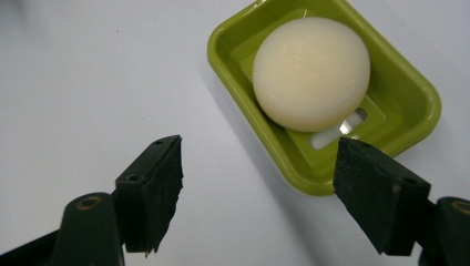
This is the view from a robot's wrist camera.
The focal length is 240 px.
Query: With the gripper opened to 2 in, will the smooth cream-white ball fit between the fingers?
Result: No.
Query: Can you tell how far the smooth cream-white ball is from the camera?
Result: 5.1 in.
